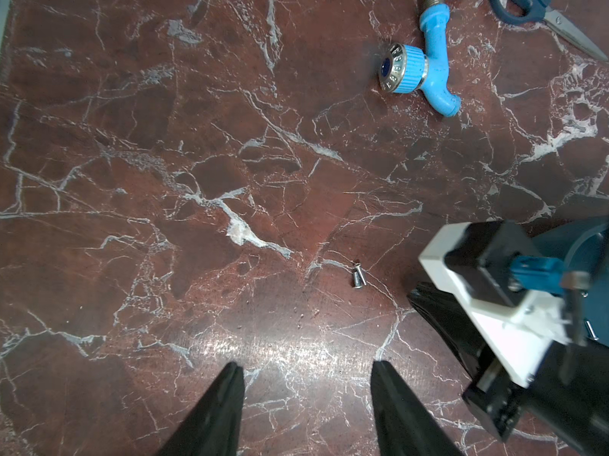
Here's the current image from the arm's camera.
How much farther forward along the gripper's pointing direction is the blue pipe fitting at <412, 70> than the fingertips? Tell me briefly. 20.8 centimetres forward.
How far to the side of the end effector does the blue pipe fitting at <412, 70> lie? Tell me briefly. Maybe 9.7 centimetres to the right.
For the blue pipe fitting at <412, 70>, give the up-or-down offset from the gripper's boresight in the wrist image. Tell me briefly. Target offset 10.3 centimetres up.
